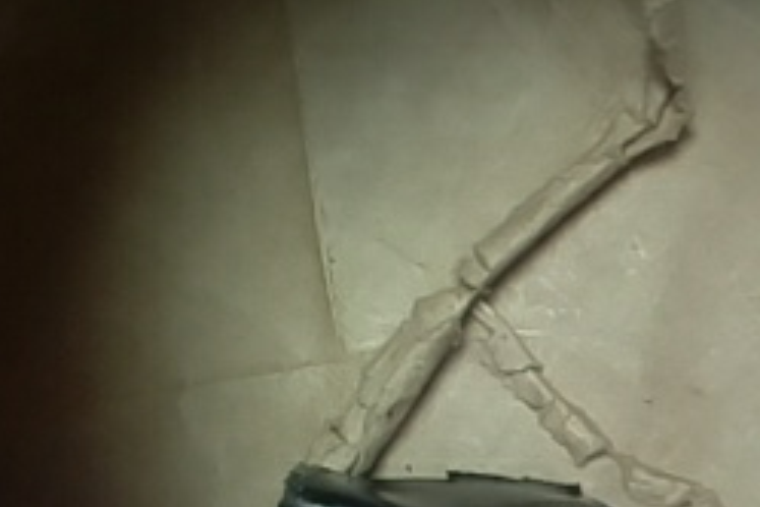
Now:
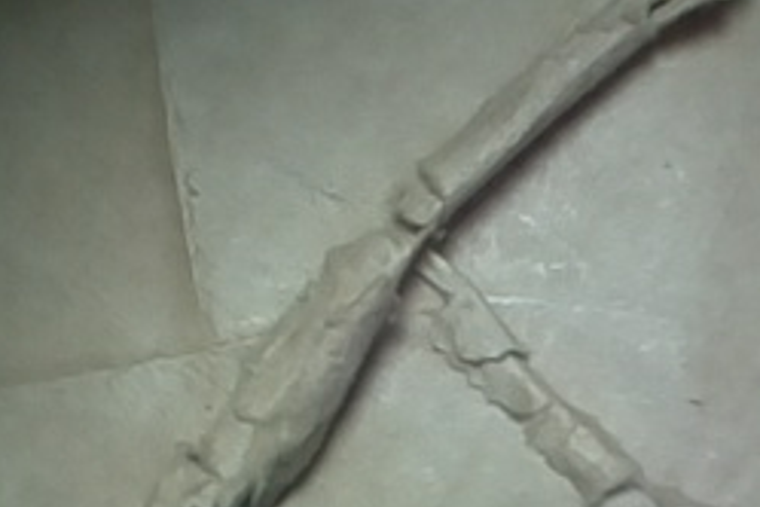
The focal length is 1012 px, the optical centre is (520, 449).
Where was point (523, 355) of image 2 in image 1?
[538, 369]
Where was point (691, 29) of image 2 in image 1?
[653, 156]
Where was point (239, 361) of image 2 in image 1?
[360, 369]
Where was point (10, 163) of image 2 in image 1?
[216, 238]
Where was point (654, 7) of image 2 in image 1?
[627, 145]
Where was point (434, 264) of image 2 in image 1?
[483, 309]
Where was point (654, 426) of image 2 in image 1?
[619, 415]
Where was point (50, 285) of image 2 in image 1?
[243, 318]
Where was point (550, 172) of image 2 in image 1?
[559, 251]
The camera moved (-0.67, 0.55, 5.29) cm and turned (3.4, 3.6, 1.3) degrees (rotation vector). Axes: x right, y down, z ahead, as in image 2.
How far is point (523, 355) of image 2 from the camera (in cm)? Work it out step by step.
Match in image 1: (538, 369)
Lens distortion: small
Corrected for the turn = (538, 369) rotated by (-3.4, -3.6, -1.3) degrees = (473, 430)
Parallax in y = 430 - 355 = 75 px
Pixels from centre = 430 - 449 = -19 px
Depth = (focal length * move down - pixels from centre * move ahead) / parallax = (1012 * 0.55 - (-19) * 5.29) / 75 = (556.6 - (-100.51)) / 75 = 657.11 / 75 = 8.8 cm
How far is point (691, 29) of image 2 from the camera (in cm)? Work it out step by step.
Match in image 1: (653, 156)
Lens distortion: small
Corrected for the turn = (653, 156) rotated by (-3.4, -3.6, -1.3) degrees = (581, 219)
Parallax in y = 219 - 29 = 190 px
Pixels from centre = 219 - 449 = -230 px
Depth = (focal length * move down - pixels from centre * move ahead) / parallax = (1012 * 0.55 - (-230) * 5.29) / 190 = (556.6 - (-1216.7)) / 190 = 1773.3 / 190 = 9.3 cm
